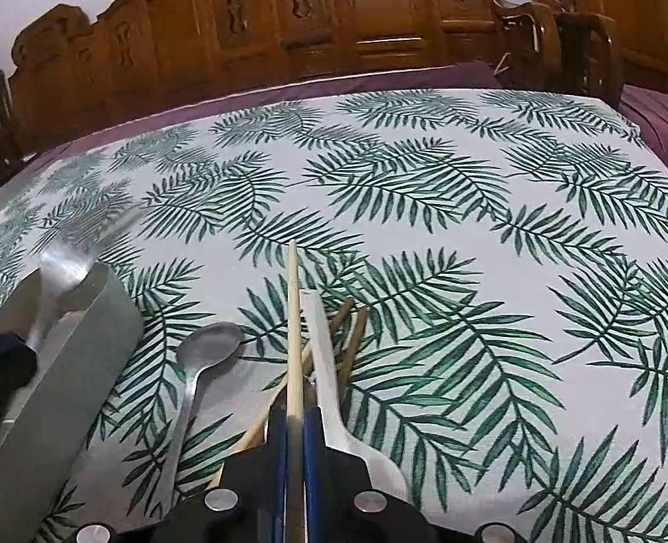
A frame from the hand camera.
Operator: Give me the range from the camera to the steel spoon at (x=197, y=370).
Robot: roughly 23.8 cm
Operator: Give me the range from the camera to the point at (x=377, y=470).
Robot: roughly 16.7 cm
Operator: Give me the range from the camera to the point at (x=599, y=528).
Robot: roughly 12.9 cm
